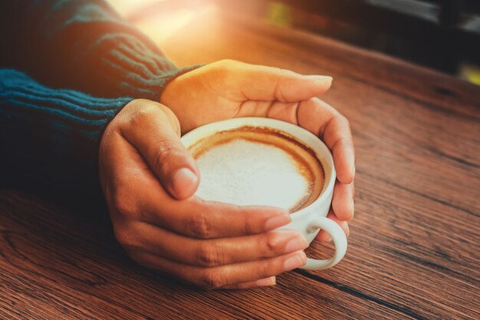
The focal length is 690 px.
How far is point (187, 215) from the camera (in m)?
0.375
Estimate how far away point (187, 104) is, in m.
0.485
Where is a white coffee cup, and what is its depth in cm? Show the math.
Position in the image: (305, 214)
Edge pixels: (239, 117), (345, 251)
Size in pixels = sqrt((345 - 239)**2 + (251 - 117)**2) = 171 px
True size ~ 9.8 cm
Depth = focal length * true size / size in pixels = 690 * 9.8 / 171 = 39.5 cm
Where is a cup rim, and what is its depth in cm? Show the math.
Position in the image: (277, 126)
Edge pixels: (200, 126), (335, 172)
Size in pixels = sqrt((335 - 200)**2 + (172 - 126)**2) = 143 px
True size ~ 9.4 cm
Depth = focal length * true size / size in pixels = 690 * 9.4 / 143 = 45.4 cm
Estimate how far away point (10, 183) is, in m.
0.464
